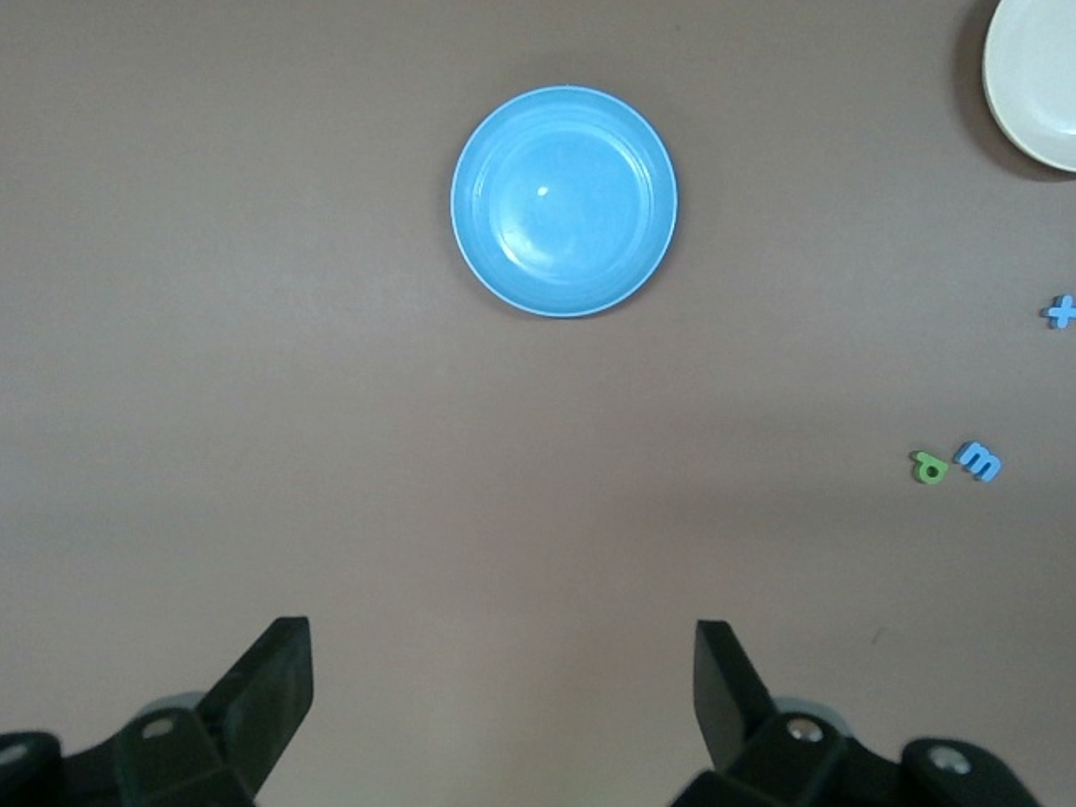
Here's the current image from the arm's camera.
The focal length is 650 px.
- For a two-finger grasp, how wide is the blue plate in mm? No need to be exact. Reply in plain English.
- Maybe 198 millimetres.
